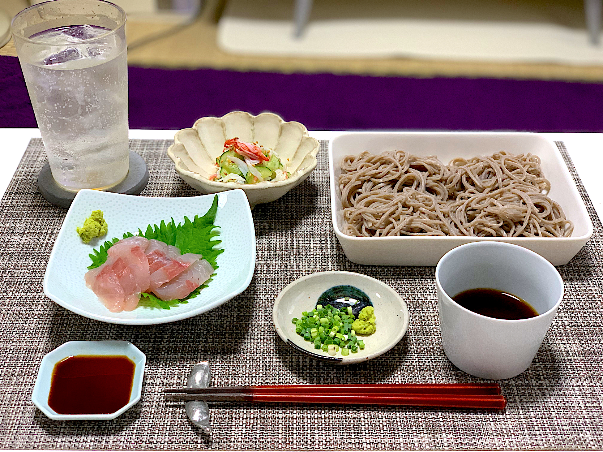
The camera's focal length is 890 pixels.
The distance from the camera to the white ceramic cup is 580 mm.
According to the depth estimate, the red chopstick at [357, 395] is 600 mm from the camera.
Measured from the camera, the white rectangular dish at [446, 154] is 790 mm away.
